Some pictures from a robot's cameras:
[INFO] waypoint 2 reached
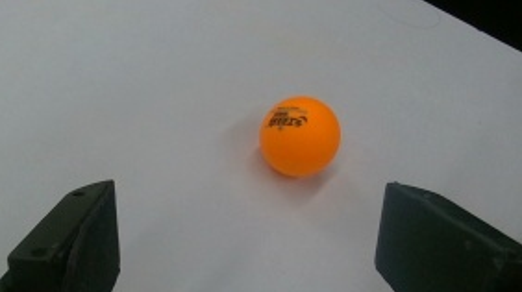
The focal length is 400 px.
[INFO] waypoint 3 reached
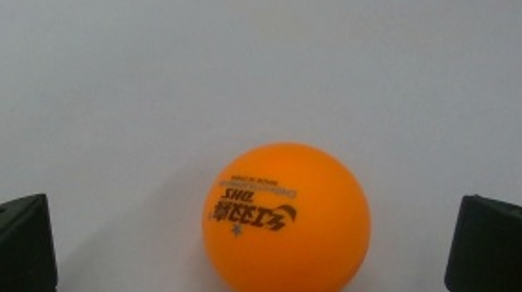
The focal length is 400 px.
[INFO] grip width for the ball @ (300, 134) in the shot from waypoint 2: 38 millimetres
